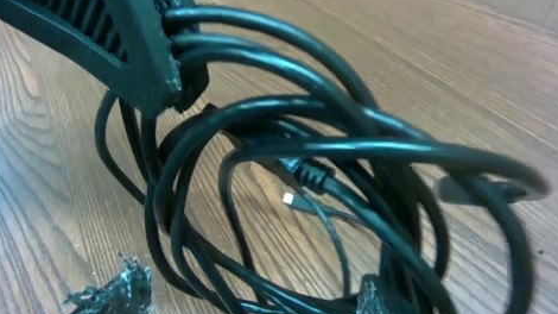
What's the distance to point <20, 69> from the camera position? In inches, please. Tell me briefly. The z-distance from the camera to point <20, 69> is 19.2 inches.
Point <95, 16> and point <82, 162>: distance? In inches, please. Answer in a sentence. A string stretched from point <95, 16> to point <82, 162> would measure 12.0 inches.
Tell me the distance from the camera to point <494, 290>. In inches, please. Answer in a sentence. From the viewpoint of this photo, point <494, 290> is 10.5 inches away.
Let me know the depth of point <61, 307>. In inches, please. Tell me briefly. The z-distance from the camera to point <61, 307> is 10.8 inches.
